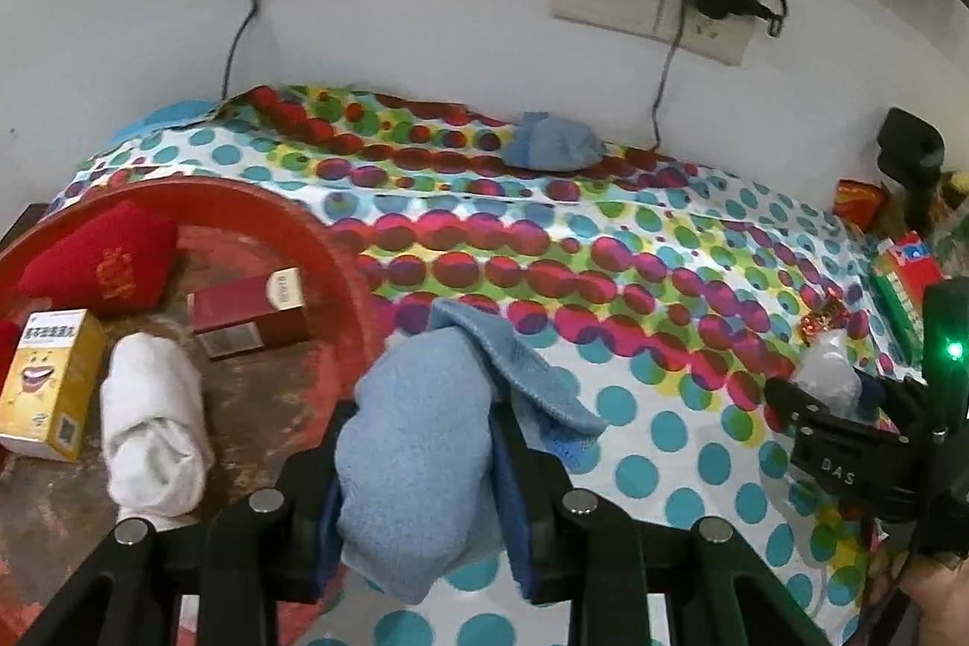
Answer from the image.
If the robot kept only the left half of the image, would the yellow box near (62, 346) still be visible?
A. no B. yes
B.
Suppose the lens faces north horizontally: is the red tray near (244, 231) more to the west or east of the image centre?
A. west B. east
A.
